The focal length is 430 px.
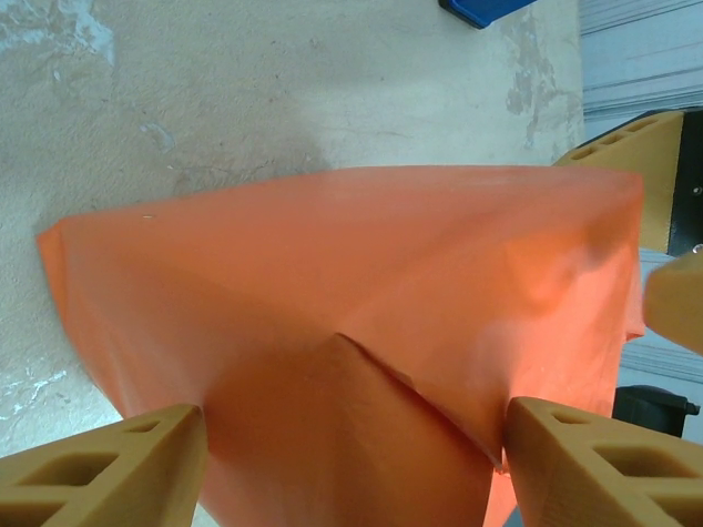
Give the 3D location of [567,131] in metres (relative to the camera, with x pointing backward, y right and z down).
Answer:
(-0.525, 0.263, -0.161)

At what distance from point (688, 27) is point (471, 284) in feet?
2.16

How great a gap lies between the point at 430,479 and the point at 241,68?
7.98 inches

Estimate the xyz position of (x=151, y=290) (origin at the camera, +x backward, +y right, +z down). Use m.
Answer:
(-0.094, -0.044, 0.006)

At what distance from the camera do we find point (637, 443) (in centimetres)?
7.1

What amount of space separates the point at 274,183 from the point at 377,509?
0.16 m

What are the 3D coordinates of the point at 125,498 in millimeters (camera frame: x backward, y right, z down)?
(-64, -34, 35)

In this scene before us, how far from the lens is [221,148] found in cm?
20.5

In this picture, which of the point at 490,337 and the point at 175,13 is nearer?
the point at 490,337

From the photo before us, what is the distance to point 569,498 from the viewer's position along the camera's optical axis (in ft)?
0.22

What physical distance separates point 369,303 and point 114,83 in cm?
16.3

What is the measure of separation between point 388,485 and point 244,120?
0.19 metres

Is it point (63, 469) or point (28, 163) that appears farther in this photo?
point (28, 163)

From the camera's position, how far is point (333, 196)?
15.0cm

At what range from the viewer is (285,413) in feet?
0.22

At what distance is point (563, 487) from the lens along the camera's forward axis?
2.74 inches

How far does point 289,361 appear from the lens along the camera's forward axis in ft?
0.21

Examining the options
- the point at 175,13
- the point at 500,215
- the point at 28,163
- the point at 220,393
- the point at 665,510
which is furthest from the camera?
the point at 175,13

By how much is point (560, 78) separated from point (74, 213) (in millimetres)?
520

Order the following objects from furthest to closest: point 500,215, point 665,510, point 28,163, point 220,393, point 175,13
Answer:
point 175,13 → point 28,163 → point 500,215 → point 220,393 → point 665,510

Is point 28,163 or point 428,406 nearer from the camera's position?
point 428,406

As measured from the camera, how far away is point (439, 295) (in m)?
0.07

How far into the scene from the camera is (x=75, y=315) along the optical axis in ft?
0.47
